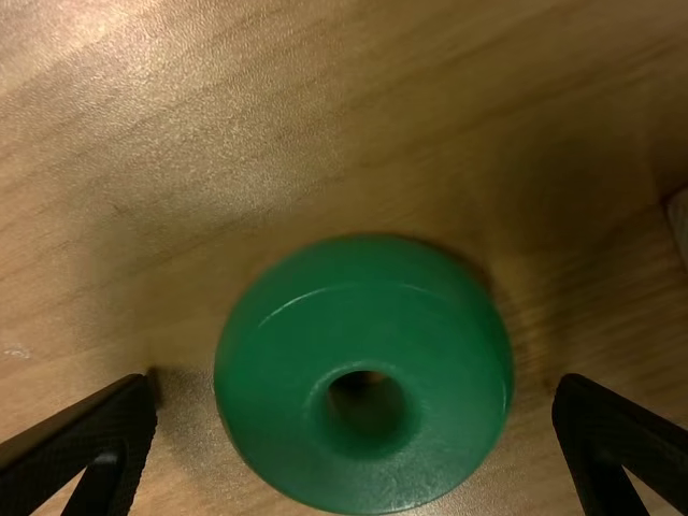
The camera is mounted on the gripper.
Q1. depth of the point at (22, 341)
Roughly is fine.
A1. Its depth is about 9 cm.

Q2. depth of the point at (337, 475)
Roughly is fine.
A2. Its depth is about 8 cm.

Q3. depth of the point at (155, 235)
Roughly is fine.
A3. Its depth is about 8 cm.

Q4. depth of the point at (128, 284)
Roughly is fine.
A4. Its depth is about 9 cm.

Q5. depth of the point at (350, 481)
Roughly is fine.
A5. Its depth is about 8 cm.

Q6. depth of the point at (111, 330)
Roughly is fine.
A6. Its depth is about 9 cm.

